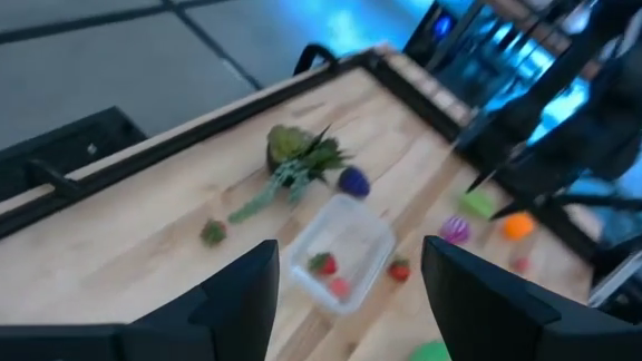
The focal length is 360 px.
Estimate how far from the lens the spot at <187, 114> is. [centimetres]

Around 168.8 centimetres.

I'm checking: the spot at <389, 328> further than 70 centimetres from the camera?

No.

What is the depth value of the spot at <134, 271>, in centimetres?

It's about 44.8 centimetres away.

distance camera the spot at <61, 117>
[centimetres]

I'd say 142.0 centimetres.

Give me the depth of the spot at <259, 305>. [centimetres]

About 8.2 centimetres.

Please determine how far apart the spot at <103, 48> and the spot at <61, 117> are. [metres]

Roughly 0.476 metres in a straight line.

